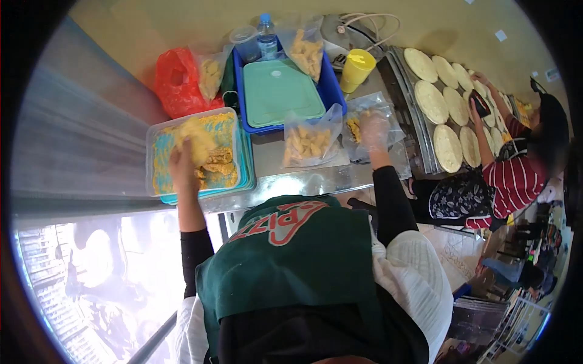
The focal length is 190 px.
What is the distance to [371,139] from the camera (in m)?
0.428

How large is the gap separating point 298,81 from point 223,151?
33.1 centimetres

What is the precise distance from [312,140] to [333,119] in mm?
102

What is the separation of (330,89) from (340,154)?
0.713 feet

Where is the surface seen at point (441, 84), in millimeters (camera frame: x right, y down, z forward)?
(703, -477, 587)

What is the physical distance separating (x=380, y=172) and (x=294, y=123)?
249 millimetres

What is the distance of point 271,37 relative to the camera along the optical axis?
0.480 m

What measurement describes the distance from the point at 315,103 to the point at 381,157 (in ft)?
0.810

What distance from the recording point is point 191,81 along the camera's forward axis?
484mm

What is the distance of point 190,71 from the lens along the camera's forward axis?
17.44 inches

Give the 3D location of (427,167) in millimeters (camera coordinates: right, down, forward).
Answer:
(520, -63, 592)

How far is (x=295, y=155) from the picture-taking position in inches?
21.11

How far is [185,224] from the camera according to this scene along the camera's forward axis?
1.016ft

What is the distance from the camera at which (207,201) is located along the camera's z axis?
1.887 feet

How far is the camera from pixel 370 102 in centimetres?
58.1

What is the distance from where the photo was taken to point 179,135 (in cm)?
33.0

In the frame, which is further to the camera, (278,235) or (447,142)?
(447,142)

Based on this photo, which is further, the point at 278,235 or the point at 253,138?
the point at 253,138

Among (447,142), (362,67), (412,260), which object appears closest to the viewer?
(412,260)

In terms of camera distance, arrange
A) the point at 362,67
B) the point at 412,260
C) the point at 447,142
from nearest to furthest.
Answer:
1. the point at 412,260
2. the point at 362,67
3. the point at 447,142

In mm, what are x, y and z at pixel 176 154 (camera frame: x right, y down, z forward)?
(-234, -57, 309)

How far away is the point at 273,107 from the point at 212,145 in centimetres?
24.6
